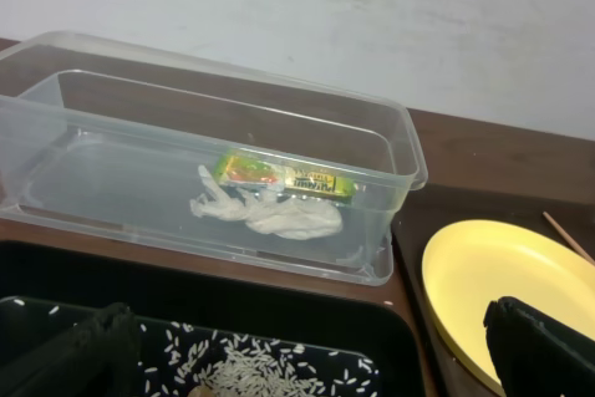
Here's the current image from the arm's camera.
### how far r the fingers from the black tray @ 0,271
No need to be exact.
Around 23 centimeters, I'd say.

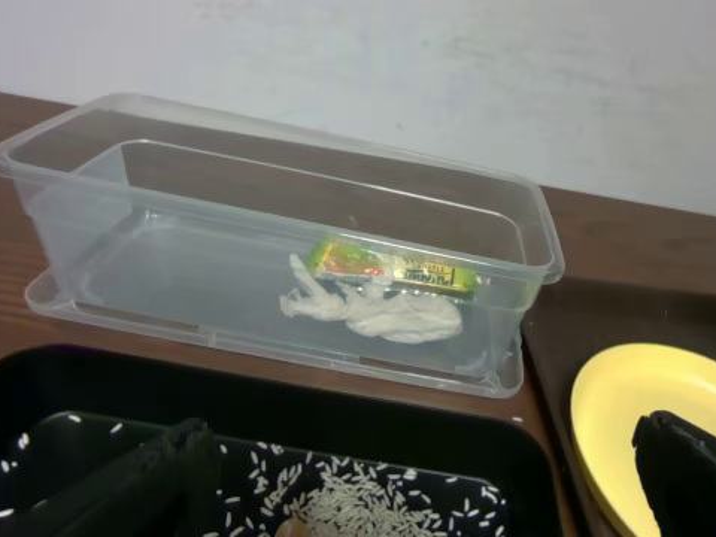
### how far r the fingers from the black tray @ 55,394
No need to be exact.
Around 23 centimeters, I'd say.

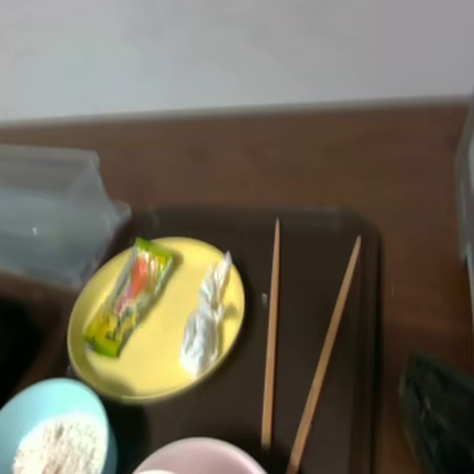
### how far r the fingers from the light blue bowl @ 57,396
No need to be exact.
Around 32 centimeters, I'd say.

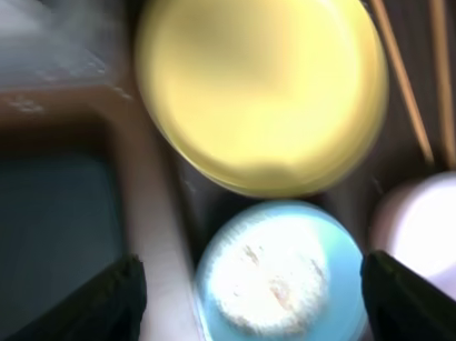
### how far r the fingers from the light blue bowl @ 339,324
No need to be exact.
Around 23 centimeters, I'd say.

